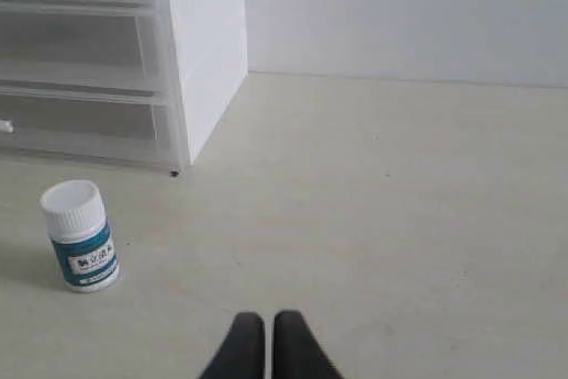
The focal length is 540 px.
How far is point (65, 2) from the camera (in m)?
0.429
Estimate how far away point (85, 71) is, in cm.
46.3
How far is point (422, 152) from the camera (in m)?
0.520
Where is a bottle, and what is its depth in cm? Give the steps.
Pixel: (80, 237)
Edges: (67, 180), (93, 290)
Apparent span = sqrt((93 - 67)^2 + (290 - 180)^2) = 113 px
Real span: about 7.7 cm
Depth = focal length * real span / apparent span = 540 * 7.7 / 113 = 36.8 cm
